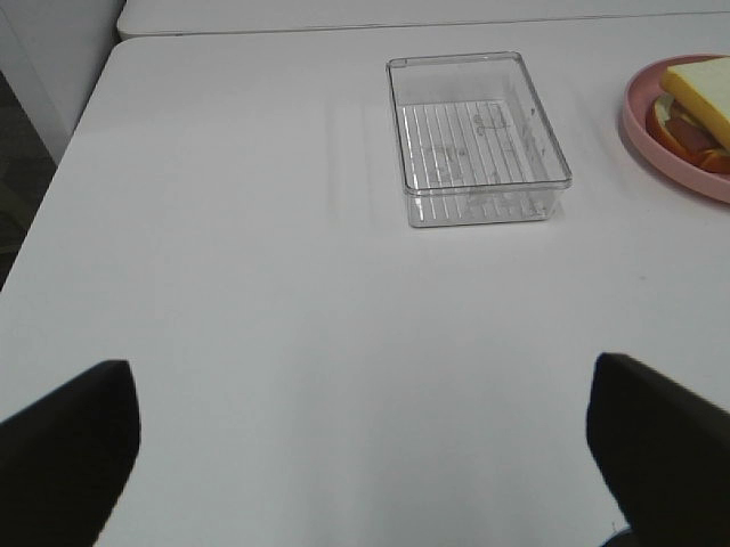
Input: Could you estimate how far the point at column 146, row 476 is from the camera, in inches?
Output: 13.7 in
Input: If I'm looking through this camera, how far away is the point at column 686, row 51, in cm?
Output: 63.9 cm
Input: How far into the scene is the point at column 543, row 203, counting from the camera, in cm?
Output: 46.6 cm
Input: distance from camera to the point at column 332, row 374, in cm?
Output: 38.9 cm
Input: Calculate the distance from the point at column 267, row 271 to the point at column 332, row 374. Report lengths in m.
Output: 0.106 m
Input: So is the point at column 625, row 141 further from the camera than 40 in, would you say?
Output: no
